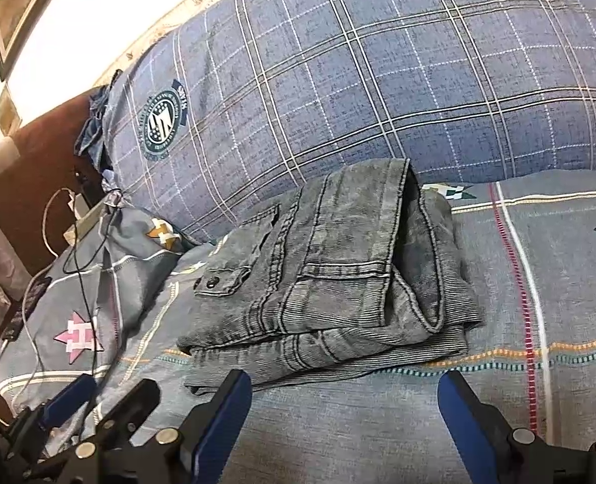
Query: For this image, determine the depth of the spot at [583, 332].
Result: 13.8 cm
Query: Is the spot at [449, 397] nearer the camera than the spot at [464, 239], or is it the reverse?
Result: the spot at [449, 397]
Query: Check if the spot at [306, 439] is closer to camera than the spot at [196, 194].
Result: yep
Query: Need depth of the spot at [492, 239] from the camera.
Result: 25.3 cm
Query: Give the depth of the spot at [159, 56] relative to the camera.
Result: 52.7 cm
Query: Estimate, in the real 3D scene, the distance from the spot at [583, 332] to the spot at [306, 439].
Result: 21.3 cm
